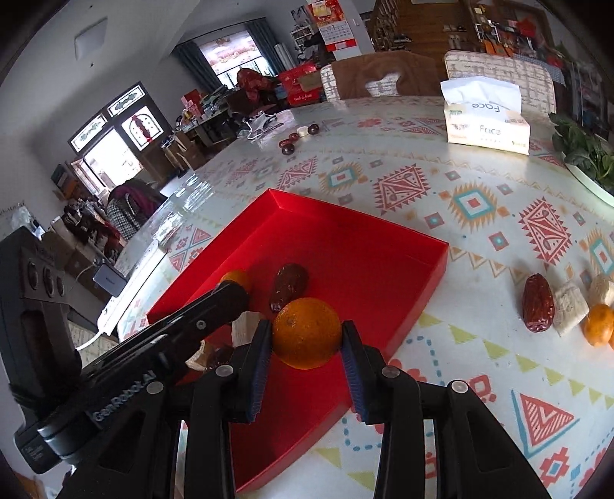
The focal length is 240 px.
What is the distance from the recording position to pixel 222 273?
28.3cm

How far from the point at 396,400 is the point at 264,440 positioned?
136 mm

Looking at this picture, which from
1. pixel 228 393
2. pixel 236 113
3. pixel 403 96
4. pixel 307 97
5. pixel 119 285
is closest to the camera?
pixel 228 393

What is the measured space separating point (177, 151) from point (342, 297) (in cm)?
482.8

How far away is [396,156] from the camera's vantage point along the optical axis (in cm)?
30.2

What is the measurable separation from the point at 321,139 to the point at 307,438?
493 mm

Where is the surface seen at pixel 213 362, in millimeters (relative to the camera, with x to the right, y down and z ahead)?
(-74, 80, 174)

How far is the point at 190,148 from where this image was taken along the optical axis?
357.4cm

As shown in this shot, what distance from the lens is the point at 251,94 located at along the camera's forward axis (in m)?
2.764

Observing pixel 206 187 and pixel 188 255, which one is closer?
pixel 188 255

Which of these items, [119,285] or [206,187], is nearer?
[119,285]

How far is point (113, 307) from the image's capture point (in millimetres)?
338

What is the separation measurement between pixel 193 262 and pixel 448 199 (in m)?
0.306

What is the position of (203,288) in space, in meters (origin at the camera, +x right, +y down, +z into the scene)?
(-0.126, 0.030, 0.280)

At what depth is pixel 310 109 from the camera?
653 millimetres

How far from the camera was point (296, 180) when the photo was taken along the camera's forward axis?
1.184 ft

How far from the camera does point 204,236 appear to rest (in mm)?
373

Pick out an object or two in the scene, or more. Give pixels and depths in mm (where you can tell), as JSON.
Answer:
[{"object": "table", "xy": [480, 230], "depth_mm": 178}, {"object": "tissue box", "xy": [487, 123]}, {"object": "orange", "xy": [306, 332], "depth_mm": 101}]
